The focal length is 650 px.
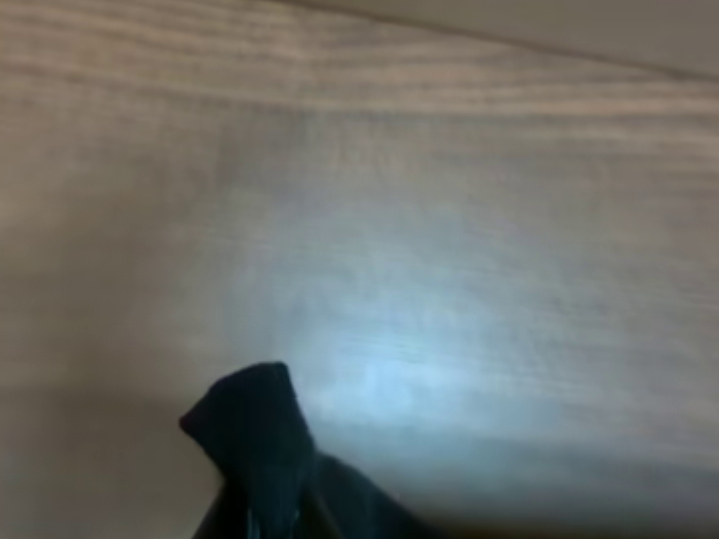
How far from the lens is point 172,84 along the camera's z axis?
258mm

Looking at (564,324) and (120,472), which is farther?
(564,324)

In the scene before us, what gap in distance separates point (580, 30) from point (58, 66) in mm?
218

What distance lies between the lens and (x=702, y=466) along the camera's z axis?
280mm

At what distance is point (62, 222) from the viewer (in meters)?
0.242

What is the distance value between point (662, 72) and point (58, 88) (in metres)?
0.255

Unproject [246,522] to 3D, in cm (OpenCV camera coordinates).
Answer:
(-1.3, 3.0, 7.5)

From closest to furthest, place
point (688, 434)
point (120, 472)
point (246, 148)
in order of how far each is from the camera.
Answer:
point (120, 472) → point (246, 148) → point (688, 434)

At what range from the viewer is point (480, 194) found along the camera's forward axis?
0.277 metres

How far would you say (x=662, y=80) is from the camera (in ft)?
0.980

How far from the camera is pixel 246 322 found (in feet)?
0.824

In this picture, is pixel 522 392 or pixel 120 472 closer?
pixel 120 472

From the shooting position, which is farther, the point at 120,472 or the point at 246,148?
the point at 246,148

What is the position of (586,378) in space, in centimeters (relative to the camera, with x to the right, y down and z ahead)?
(9.0, 4.4, 27.5)

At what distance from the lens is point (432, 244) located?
0.270 metres

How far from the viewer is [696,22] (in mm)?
297

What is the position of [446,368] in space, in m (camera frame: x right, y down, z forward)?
(0.033, 0.039, 0.264)

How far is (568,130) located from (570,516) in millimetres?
158

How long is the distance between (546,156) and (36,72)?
212 millimetres

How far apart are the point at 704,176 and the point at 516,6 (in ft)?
0.355

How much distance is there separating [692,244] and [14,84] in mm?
287

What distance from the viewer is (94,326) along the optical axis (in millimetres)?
239

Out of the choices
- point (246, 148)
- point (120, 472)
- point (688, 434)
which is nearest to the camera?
point (120, 472)
